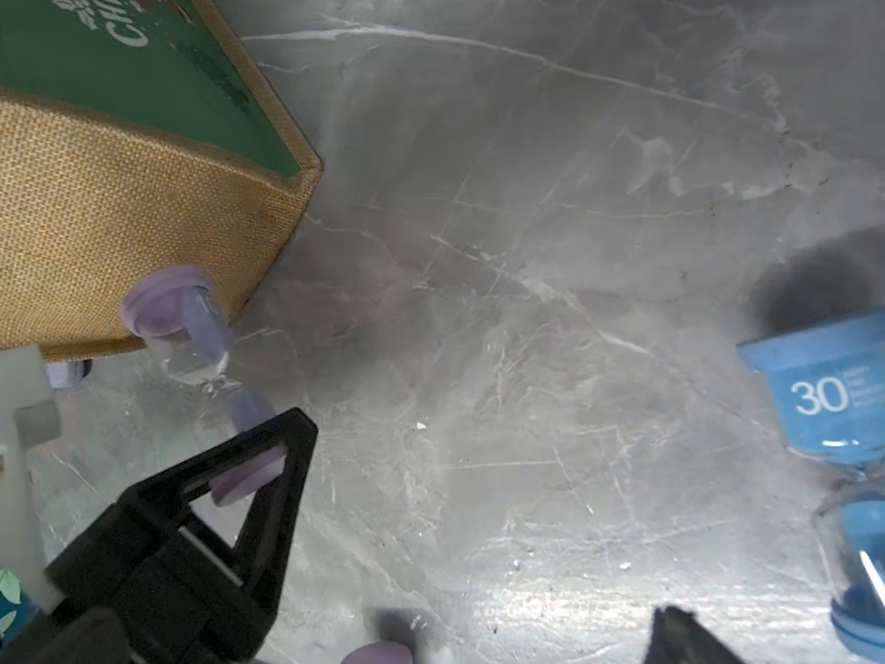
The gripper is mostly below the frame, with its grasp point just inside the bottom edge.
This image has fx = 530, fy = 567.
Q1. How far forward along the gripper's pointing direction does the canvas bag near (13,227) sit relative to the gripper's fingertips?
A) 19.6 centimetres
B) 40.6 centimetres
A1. A

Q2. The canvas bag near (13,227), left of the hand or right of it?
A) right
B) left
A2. B

